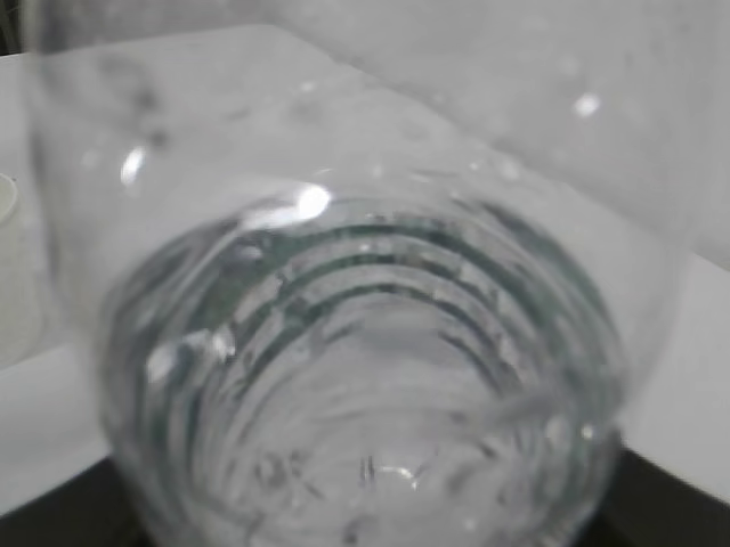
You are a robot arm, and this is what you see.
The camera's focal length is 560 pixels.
How far back from the lens is the point at (584,180)?
About 482 mm.
So how far away from us is the point at (91,439) in this picture?
Around 272 mm.
Based on this photo, what's the distance between the point at (584,180) and the point at (654,182)?
That's roughly 59 mm.
Estimate the real-world distance between the point at (280,41) and the point at (56,434).
I get 570 mm.
camera to the point at (512,71) distance pls
The depth is 498 mm.
What is the distance between the camera and the point at (513,48)?
About 489 mm.
Depth estimate for the point at (280,41), please.
About 716 mm.
